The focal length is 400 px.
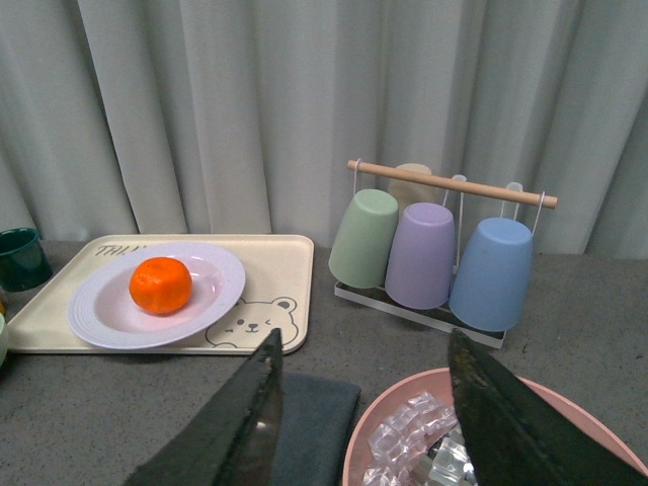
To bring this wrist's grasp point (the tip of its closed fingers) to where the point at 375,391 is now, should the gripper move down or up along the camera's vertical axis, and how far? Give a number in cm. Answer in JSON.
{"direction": "down", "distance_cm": 13.2}

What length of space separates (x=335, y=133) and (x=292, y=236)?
201 mm

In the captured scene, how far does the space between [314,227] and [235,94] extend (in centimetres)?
24.7

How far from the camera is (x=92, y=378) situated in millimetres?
454

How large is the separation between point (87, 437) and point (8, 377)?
150 mm

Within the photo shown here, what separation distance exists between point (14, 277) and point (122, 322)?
0.21 meters

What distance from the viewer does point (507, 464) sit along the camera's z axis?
0.07m

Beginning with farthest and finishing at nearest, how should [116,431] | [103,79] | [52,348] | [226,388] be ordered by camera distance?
[103,79] > [52,348] > [116,431] > [226,388]

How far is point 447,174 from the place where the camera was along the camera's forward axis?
63.5 centimetres

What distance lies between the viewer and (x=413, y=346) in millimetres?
494

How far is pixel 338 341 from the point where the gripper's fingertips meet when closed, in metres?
0.41

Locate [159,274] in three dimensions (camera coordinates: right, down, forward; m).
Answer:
(-0.210, 0.034, 0.511)

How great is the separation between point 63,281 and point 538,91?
2.434 feet

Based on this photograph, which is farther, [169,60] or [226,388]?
[169,60]

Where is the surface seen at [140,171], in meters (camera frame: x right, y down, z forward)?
(-0.285, -0.118, 0.620)

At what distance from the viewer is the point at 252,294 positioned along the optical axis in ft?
1.90

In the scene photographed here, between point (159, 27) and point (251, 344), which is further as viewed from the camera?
point (159, 27)

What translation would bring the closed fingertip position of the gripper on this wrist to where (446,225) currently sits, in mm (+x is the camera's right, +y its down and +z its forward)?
(121, -46, 326)

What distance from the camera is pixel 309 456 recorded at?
13.88 inches

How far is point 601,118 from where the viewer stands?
0.57 meters

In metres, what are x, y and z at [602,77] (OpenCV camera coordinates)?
(0.385, -0.236, 0.552)

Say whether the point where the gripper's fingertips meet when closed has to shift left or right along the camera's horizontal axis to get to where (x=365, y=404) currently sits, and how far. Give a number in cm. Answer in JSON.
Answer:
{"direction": "right", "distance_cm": 3.4}

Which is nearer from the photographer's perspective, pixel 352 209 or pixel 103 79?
pixel 352 209

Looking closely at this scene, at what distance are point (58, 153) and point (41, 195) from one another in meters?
0.12

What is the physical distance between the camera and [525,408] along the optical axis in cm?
7.2

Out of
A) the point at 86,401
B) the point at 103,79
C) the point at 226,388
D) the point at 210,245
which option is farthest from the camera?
the point at 210,245

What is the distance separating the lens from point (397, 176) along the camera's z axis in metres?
0.54
